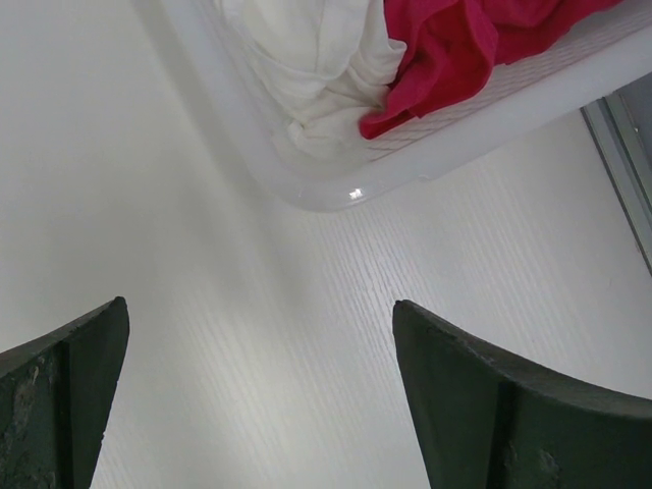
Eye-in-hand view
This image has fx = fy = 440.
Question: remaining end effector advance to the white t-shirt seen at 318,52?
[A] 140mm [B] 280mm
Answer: A

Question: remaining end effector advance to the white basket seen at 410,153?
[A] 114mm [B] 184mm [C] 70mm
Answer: C

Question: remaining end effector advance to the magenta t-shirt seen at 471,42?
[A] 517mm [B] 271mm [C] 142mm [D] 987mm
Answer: C

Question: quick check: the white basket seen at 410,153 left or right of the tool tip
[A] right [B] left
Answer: A

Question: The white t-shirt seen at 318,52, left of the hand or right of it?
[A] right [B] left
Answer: A

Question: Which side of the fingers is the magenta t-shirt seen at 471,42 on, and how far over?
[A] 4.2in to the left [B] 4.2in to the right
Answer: B

